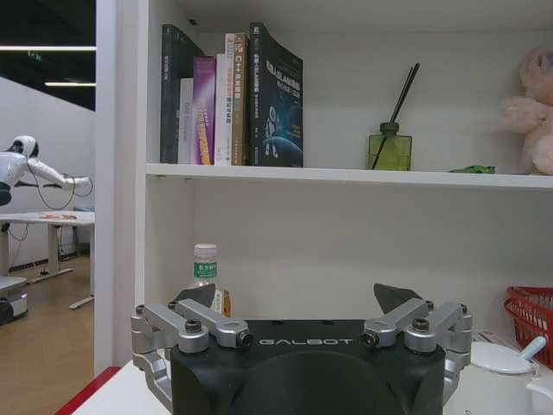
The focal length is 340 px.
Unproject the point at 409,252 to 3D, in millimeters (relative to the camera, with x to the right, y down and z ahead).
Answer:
(298, 92, 772)

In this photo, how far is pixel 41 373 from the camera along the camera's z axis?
1.907 m

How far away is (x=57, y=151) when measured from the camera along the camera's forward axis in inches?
180.40

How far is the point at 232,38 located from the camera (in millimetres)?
562

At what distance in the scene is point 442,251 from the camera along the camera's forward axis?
764mm

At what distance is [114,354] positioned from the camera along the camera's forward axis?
876 millimetres

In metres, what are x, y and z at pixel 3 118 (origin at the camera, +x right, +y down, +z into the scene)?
(-3.113, -1.070, 3.825)

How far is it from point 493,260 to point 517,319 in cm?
13.2

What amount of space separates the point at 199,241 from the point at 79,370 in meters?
1.706

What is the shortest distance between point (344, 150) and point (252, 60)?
29.0 cm

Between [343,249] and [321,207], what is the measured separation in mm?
108

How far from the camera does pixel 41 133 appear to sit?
4.358 m

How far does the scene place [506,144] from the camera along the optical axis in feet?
2.419

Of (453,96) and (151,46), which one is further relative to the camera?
(453,96)

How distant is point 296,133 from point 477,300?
551 millimetres

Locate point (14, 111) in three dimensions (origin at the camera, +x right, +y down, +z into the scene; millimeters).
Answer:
(-3107, -1185, 3979)

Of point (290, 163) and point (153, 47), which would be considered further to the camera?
point (290, 163)

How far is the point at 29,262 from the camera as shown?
418.4cm

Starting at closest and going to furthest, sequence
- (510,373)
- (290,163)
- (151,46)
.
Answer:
(510,373) < (151,46) < (290,163)

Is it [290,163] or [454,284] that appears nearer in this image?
[290,163]

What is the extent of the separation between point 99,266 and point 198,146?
39.8cm

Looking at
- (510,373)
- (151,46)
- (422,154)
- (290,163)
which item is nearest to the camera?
(510,373)

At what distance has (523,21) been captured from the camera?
2.246ft
